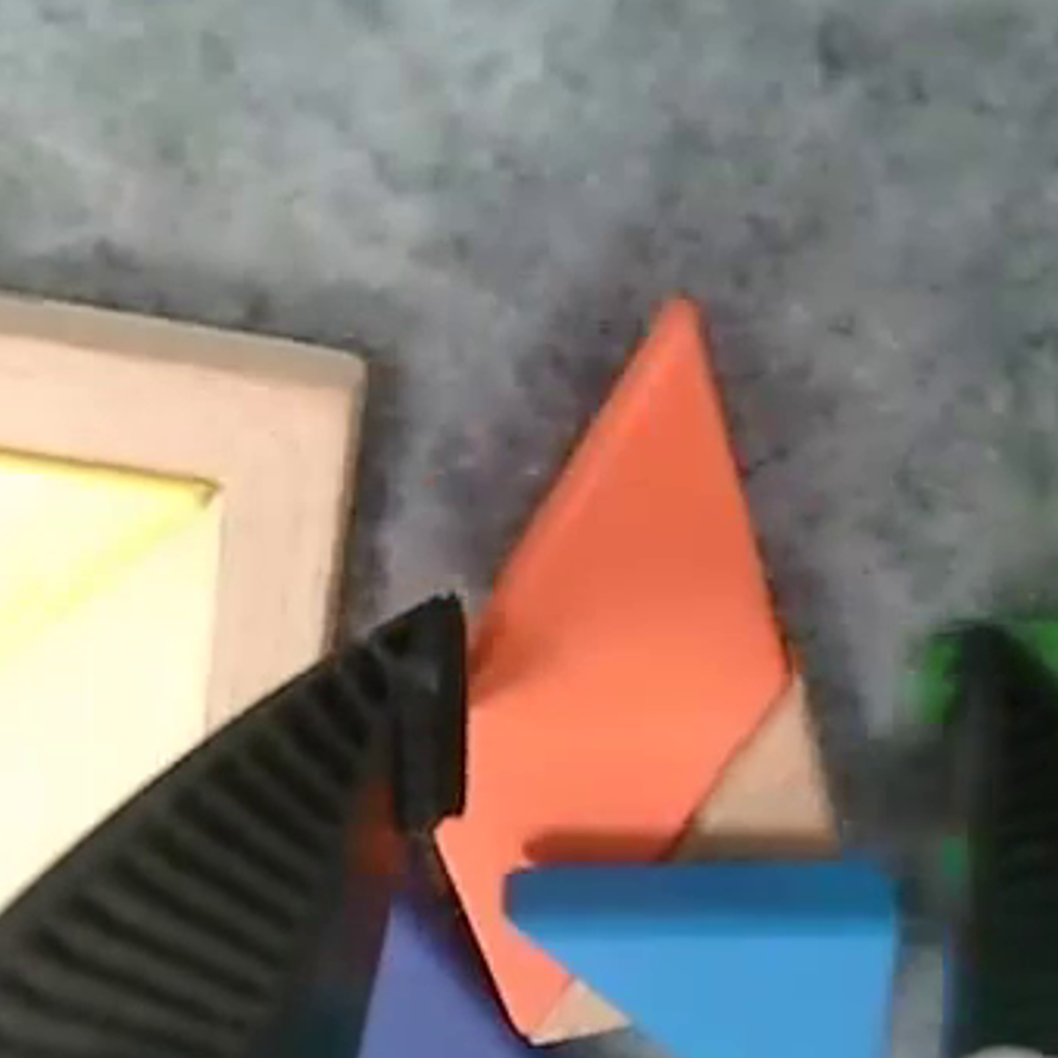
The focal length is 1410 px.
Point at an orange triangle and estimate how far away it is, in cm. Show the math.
Location: (638, 613)
Edges: (490, 597), (744, 751)
Apparent size = √((744 − 490)² + (751 − 597)²) = 297 px
True size ≈ 2.7 cm
Distance from the camera = focal length × true size / apparent size = 1410 × 2.7 / 297 = 12.8 cm
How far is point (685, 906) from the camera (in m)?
0.13
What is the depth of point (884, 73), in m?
0.11
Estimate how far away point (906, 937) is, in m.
0.14
